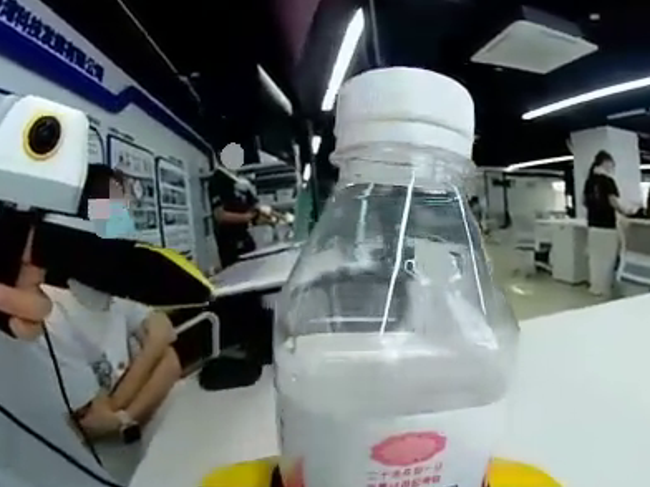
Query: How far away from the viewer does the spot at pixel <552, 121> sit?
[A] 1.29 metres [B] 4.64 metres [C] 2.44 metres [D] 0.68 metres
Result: B
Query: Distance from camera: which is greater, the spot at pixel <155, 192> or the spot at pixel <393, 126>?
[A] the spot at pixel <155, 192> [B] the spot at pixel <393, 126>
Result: A
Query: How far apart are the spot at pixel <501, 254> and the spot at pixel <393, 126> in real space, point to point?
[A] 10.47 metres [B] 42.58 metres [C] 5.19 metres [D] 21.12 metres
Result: C
